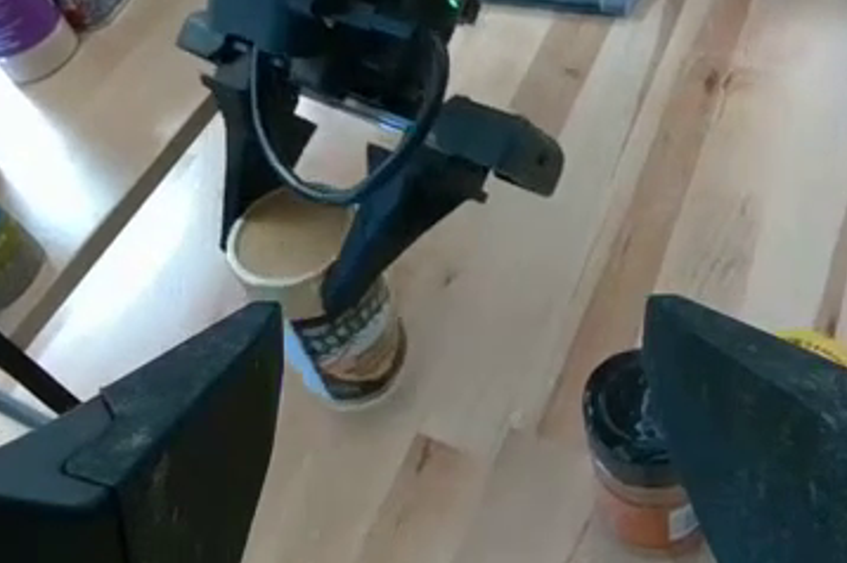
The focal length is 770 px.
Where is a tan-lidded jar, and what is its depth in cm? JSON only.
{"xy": [344, 344], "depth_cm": 34.1}
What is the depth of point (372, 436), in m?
0.402
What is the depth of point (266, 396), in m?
0.100
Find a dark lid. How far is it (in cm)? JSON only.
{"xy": [628, 445], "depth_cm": 26.2}
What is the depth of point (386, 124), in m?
0.319
